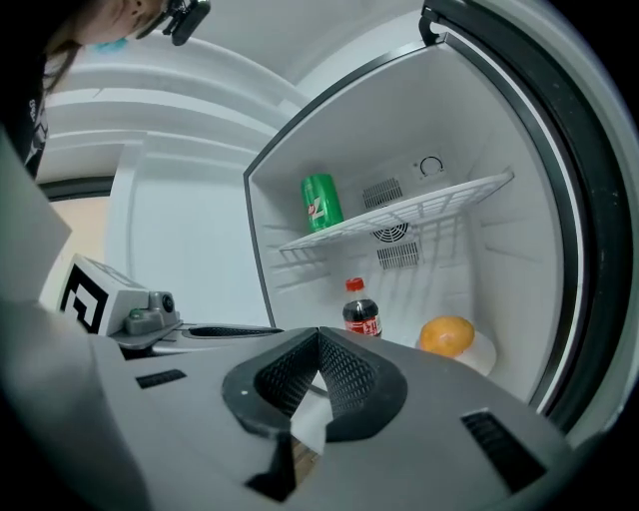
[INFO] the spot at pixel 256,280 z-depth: 83 centimeters
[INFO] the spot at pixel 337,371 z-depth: 8 centimeters
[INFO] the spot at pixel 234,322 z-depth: 69 centimeters
